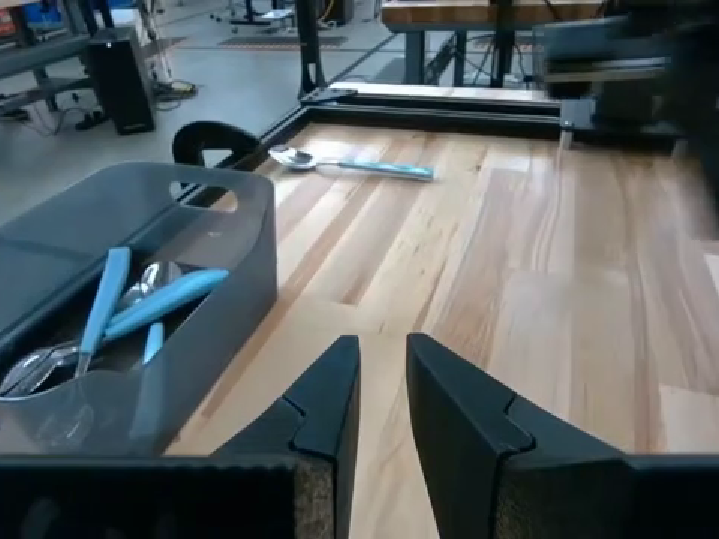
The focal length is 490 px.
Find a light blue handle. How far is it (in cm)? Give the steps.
Pixel: (195, 285)
Edge pixels: (105, 332), (223, 270)
Size in the image = sqrt((223 - 105)^2 + (332 - 270)^2) = 133 px
True size: about 8.4 cm
Distance from the camera = focal length * true size / size in the image = 490 * 8.4 / 133 = 30.9 cm
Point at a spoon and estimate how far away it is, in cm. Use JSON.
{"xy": [288, 156], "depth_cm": 52.0}
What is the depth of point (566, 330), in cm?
29.9
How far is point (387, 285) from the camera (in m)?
0.348
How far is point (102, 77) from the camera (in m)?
3.154
